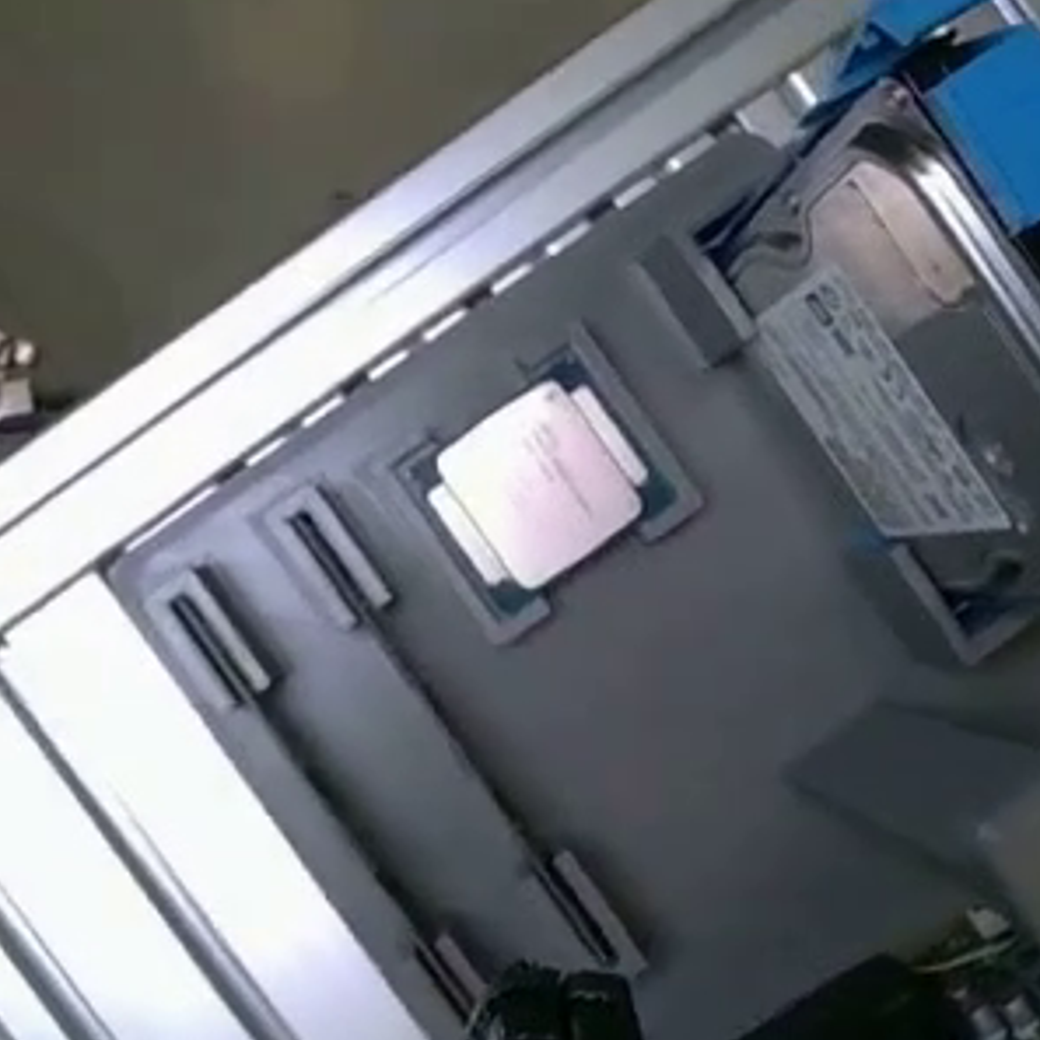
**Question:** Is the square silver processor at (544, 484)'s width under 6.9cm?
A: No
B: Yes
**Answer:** B

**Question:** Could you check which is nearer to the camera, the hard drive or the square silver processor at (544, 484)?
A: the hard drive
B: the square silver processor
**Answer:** A

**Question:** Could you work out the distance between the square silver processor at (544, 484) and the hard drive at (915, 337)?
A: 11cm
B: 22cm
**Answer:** A

